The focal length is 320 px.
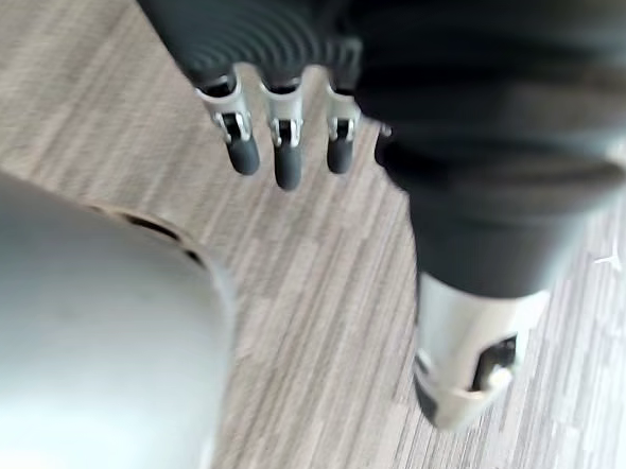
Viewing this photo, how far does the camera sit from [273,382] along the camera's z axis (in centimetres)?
60.3

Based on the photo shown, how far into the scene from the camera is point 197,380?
0.095 meters

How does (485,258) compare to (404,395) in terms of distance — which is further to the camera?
(404,395)

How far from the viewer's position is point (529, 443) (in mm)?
951

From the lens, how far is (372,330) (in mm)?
713

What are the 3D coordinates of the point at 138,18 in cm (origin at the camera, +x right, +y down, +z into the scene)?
(-28.5, -35.3, 53.3)

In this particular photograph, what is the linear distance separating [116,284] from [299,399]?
604 millimetres

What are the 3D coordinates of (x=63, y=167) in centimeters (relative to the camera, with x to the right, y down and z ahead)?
(-36.7, -9.9, 48.0)

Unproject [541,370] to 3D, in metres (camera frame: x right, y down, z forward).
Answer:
(0.727, 0.434, 0.996)

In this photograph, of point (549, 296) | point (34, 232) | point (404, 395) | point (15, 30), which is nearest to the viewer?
point (34, 232)

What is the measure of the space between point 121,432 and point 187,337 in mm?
27

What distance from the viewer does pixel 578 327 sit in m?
1.118

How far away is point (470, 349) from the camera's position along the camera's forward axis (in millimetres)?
65

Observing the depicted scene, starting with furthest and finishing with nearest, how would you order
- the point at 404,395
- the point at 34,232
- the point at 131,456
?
the point at 404,395, the point at 34,232, the point at 131,456

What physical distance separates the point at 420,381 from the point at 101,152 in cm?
57.3

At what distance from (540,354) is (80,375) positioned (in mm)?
1251

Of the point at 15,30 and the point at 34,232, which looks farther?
the point at 15,30

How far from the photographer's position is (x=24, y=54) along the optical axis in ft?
1.529

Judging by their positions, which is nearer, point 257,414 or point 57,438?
point 57,438

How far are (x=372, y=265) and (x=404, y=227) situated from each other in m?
0.131

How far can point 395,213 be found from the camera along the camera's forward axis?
2.487ft

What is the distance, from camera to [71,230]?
106 mm

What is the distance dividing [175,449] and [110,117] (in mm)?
563
